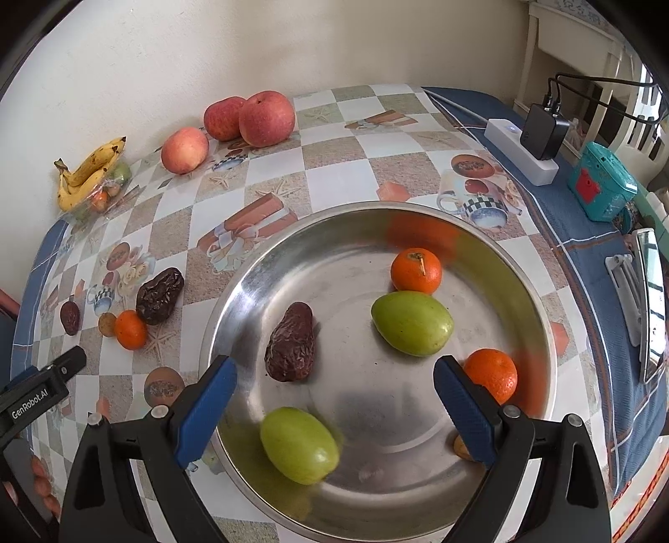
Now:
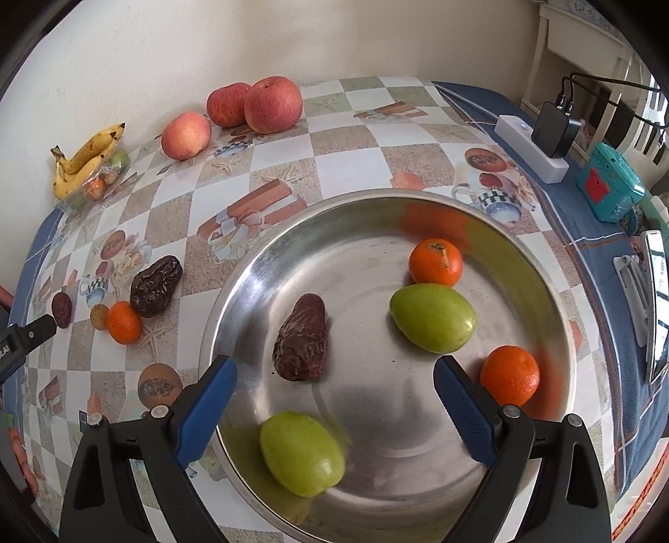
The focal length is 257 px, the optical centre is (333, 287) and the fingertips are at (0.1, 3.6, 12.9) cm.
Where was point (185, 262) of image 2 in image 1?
[187, 273]
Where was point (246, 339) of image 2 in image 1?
[240, 345]
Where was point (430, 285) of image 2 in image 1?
[408, 292]
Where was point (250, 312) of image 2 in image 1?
[244, 320]
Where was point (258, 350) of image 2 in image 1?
[252, 354]
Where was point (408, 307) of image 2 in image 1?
[386, 314]
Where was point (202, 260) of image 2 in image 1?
[201, 271]
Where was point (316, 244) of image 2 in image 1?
[304, 256]
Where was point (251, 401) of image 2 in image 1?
[247, 401]
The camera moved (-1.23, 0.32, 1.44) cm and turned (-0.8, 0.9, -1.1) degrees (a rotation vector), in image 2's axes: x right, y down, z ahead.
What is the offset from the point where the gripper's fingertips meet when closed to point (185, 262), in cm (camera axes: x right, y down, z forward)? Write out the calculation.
Same point in image 1: (187, 273)
Lens distortion: too large to triangulate
Depth: about 20.4 cm
Right of the camera: about -13.3 cm
Down from the camera: about -2.2 cm
Offset = (right, down, depth) - fingertips = (-13.3, -2.2, 20.4) - (0.1, 3.6, 12.9) = (-13.4, -5.8, 7.5) cm
Between the fingers? no
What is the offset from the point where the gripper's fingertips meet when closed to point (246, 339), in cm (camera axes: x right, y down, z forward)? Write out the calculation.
Same point in image 1: (240, 345)
Lens distortion: too large to triangulate
Depth: about 15.5 cm
Right of the camera: about -5.6 cm
Down from the camera: about 3.4 cm
Offset = (right, down, depth) - fingertips = (-5.6, 3.4, 15.5) - (0.1, 3.6, 12.9) = (-5.7, -0.2, 2.6) cm
Between the fingers? no
